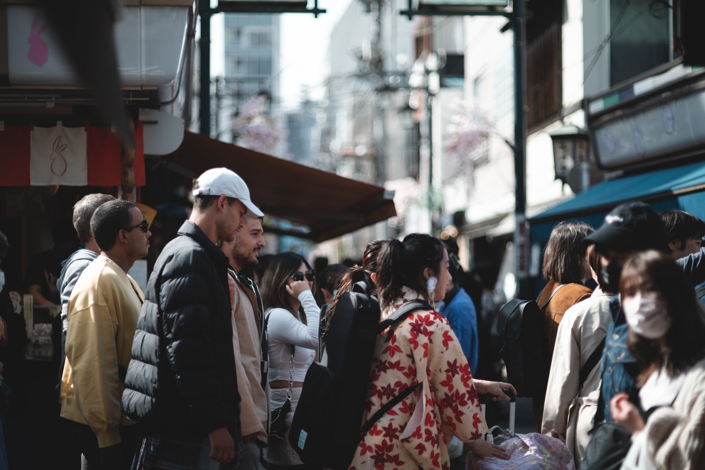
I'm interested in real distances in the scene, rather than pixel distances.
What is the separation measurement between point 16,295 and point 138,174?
152 centimetres

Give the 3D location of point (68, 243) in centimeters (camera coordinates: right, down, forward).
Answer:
(-224, 6, 488)

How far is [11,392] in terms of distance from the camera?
4031 millimetres

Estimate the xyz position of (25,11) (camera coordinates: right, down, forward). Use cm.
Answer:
(-251, -172, 475)

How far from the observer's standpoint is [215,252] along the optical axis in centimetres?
289

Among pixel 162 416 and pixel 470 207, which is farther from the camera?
pixel 470 207

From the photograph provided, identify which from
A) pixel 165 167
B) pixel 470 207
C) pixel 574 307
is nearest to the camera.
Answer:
pixel 574 307

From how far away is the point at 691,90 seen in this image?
8328mm

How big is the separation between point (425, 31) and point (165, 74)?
81.2ft

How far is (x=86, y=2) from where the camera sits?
2.94ft

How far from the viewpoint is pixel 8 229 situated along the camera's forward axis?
7777mm

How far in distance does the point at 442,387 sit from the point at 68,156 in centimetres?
404

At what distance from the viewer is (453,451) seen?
5762 mm

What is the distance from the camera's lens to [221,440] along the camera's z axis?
8.68ft

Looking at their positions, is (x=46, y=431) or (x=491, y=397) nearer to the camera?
(x=491, y=397)

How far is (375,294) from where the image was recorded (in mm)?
3227

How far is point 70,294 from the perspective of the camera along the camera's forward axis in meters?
3.59

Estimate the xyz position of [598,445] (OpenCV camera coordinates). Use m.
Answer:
(0.86, 0.74, 2.17)

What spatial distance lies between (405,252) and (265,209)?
6.74 meters

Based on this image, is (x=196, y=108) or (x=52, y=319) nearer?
(x=52, y=319)

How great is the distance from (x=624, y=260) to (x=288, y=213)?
7478 millimetres

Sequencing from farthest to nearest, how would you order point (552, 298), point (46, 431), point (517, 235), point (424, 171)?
point (424, 171)
point (517, 235)
point (46, 431)
point (552, 298)

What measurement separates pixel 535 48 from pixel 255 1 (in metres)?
9.32
